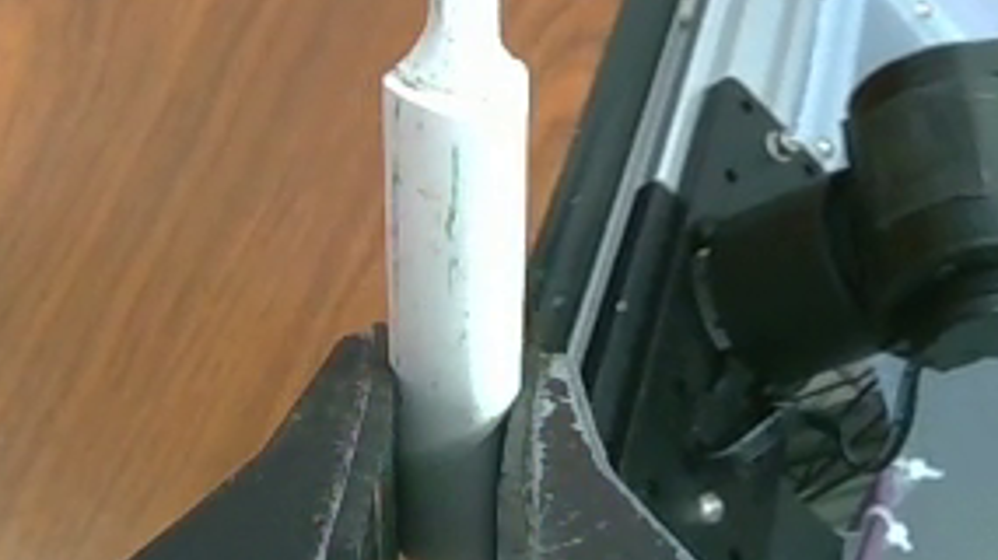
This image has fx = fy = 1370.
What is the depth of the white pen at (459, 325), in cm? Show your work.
Real size ≈ 1.2 cm
Edges: (390, 325), (523, 325)
Size in the image = 523 - 390 = 133 px
Distance = focal length · real size / size in the image = 1370 · 1.2 / 133 = 12.4 cm
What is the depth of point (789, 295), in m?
0.446
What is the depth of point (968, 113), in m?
0.397
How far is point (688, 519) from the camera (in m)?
0.430
